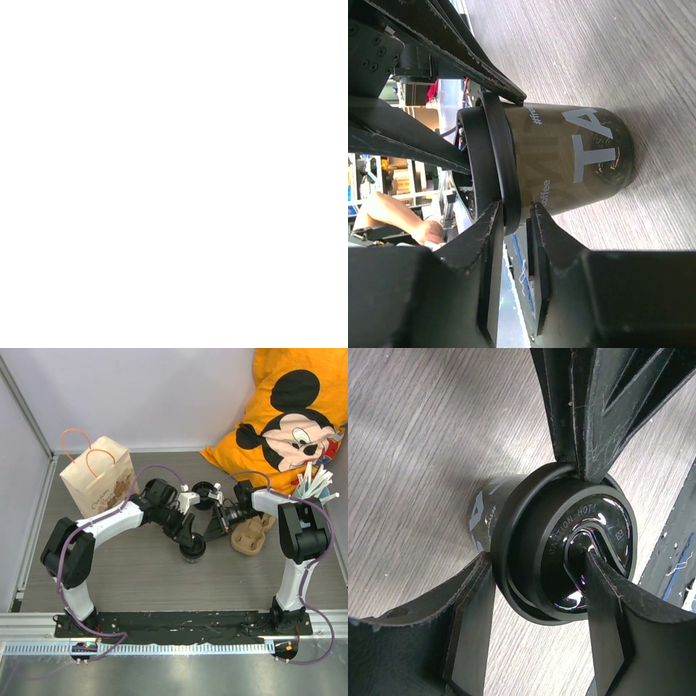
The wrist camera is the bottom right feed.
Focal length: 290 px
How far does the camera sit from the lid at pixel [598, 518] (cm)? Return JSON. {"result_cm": 13.4}
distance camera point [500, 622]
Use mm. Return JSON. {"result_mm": 247}
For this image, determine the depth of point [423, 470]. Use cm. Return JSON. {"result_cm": 19.7}
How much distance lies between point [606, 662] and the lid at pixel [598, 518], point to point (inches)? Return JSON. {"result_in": 2.6}
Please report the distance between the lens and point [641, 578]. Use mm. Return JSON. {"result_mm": 326}
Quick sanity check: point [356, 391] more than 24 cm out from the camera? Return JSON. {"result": false}
